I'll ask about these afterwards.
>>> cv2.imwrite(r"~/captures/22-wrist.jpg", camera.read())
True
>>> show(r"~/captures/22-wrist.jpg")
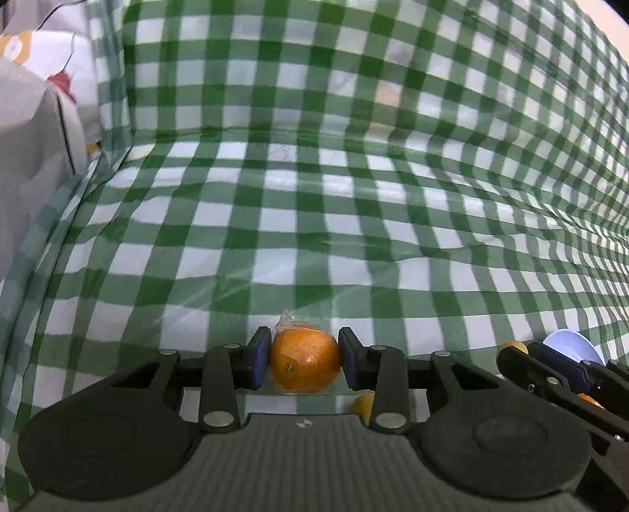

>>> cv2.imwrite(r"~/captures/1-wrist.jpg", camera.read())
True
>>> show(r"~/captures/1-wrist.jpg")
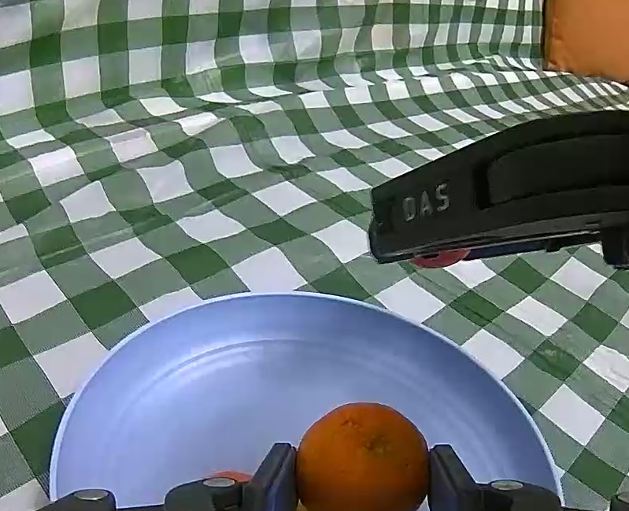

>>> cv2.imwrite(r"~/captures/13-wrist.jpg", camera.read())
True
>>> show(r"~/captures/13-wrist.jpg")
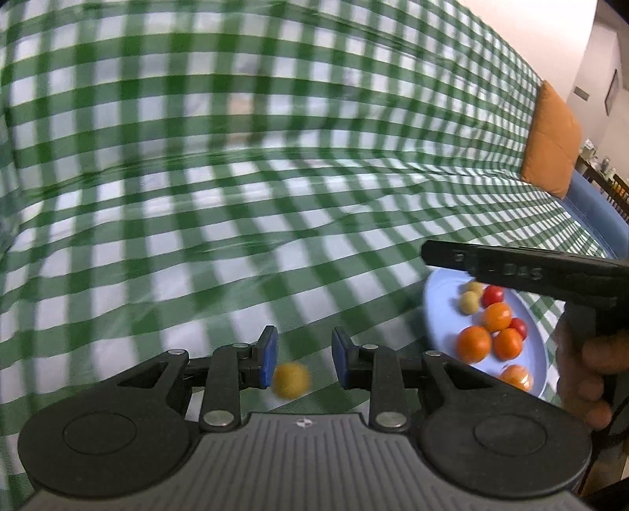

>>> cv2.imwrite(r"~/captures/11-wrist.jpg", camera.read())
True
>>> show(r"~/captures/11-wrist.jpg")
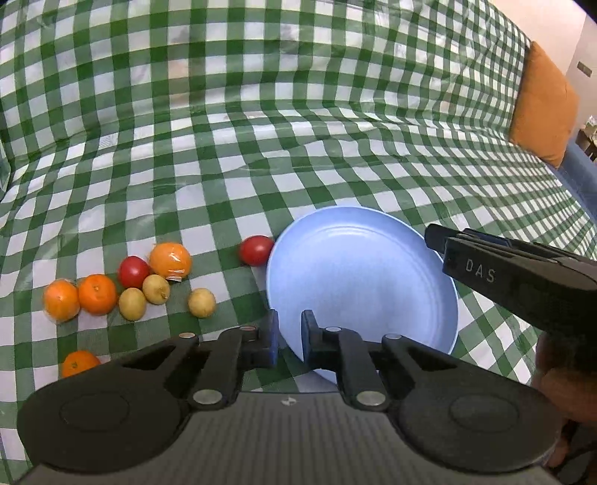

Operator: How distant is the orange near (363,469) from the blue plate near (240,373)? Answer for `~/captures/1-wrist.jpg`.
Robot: Approximately 13.7cm.
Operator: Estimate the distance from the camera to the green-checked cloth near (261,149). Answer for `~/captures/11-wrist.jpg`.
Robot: It's 37.4cm away.
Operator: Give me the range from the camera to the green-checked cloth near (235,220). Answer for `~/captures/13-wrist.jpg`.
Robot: 31.6cm.
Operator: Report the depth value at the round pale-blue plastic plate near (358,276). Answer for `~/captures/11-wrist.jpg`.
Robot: Roughly 27.4cm from the viewpoint.
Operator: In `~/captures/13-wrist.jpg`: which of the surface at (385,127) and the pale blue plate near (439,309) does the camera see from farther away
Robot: It's the surface at (385,127).
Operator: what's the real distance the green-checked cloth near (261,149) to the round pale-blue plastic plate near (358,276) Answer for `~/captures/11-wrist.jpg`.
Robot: That's roughly 22.4cm.
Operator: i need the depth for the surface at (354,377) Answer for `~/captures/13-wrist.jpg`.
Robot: That's 9.7cm.
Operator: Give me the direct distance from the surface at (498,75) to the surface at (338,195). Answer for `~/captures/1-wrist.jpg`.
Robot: Close to 44.0cm.
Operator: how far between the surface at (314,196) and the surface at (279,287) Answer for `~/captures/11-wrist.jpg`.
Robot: Close to 13.9cm.
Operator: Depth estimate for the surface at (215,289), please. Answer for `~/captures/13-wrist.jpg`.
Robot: The camera is 24.7cm from the surface at (215,289).
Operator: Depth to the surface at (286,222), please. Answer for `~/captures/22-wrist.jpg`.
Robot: It's about 26.6cm away.
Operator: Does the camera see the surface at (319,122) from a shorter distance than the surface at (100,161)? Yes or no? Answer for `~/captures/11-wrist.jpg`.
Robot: No
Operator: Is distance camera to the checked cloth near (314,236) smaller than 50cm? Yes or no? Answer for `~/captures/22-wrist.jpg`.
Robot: Yes
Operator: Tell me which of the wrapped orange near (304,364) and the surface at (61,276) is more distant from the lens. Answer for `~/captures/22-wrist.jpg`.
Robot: The farther one is the surface at (61,276).
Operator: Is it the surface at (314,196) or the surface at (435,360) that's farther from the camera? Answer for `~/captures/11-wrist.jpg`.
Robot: The surface at (314,196), I'd say.
